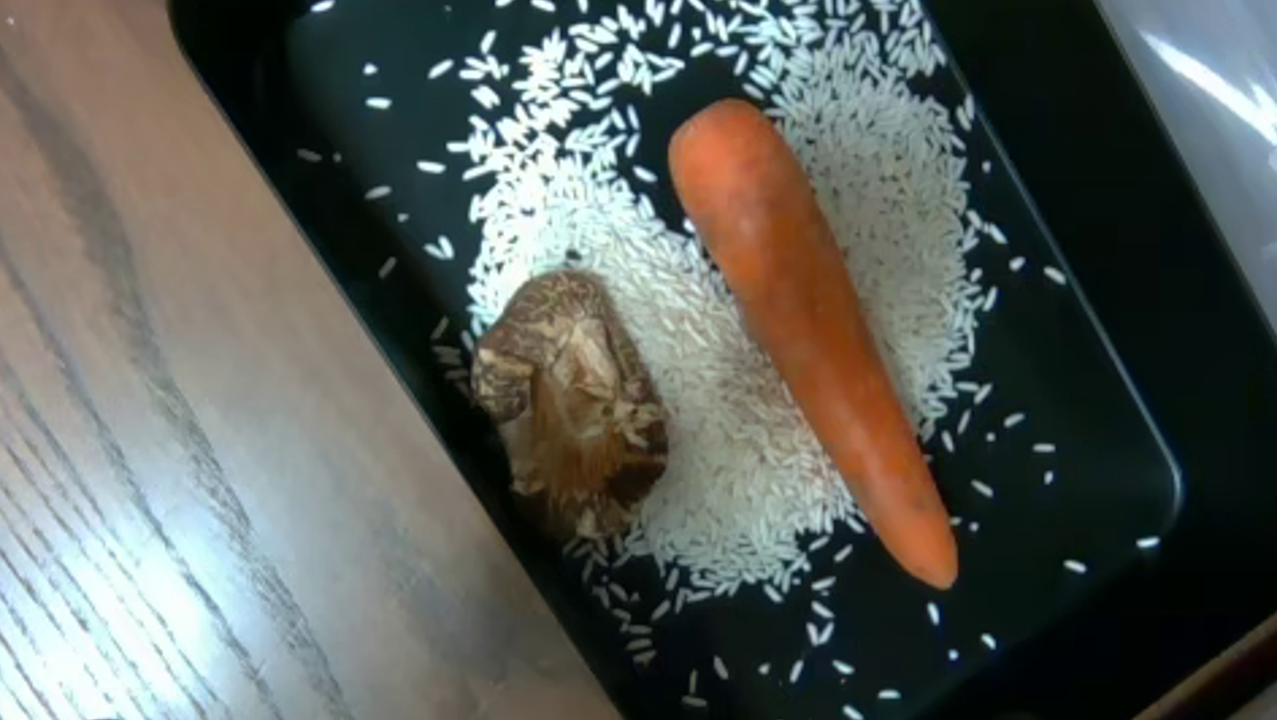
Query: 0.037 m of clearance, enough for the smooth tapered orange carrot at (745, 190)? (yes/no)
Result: Yes.
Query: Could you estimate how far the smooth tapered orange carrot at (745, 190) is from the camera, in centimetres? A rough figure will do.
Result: 21 cm.
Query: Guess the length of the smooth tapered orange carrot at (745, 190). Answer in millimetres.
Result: 138 mm.
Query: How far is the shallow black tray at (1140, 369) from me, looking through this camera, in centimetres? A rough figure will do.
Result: 25 cm.
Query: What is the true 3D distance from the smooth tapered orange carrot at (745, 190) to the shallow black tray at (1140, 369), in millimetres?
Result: 136 mm.
